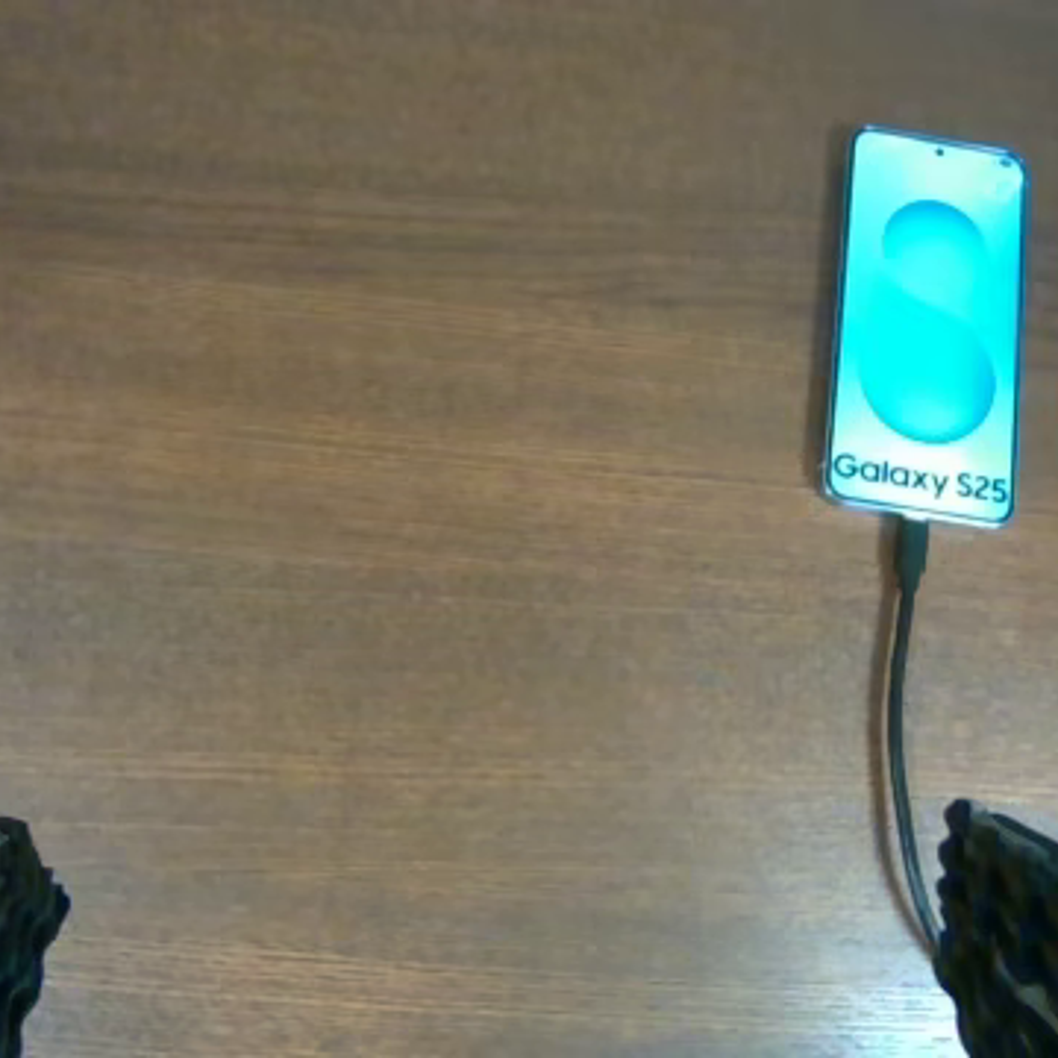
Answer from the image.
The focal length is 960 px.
distance from camera to the phone?
0.347 meters
I'm about to grab the phone. How wide is it?
0.068 meters
